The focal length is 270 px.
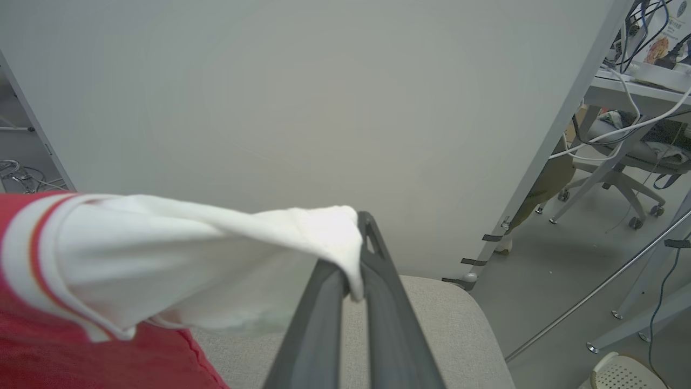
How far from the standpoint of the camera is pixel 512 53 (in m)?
0.437

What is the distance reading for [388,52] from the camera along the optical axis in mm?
461

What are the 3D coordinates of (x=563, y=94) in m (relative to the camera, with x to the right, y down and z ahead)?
(0.396, -0.177, 0.463)

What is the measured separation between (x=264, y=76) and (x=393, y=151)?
30.0 centimetres

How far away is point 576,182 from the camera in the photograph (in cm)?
171.9

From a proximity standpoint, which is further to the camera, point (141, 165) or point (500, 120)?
point (141, 165)

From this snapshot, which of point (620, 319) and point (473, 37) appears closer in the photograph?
point (473, 37)

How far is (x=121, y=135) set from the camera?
0.631 m

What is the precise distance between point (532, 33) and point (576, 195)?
5.515ft

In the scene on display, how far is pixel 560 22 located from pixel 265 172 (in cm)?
62.5

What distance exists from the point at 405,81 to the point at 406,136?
106 mm

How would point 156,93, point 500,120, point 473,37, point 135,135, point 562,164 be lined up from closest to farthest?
point 473,37, point 500,120, point 156,93, point 135,135, point 562,164

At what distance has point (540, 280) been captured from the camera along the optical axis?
1.204m

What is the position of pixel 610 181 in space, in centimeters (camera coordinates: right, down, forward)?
(178.1, -7.5, 169.8)

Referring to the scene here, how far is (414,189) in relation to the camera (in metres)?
0.609

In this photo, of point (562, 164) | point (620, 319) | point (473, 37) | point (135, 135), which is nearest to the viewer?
point (473, 37)

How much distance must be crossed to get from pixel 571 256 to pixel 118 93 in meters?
1.951

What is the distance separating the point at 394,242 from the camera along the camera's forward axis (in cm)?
70.7

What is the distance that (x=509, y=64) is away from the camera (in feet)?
1.464

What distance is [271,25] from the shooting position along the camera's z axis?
45.8 cm

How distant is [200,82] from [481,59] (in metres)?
0.537

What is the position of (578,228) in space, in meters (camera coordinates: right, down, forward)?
(1.418, 0.216, 1.554)

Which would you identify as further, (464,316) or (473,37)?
(464,316)
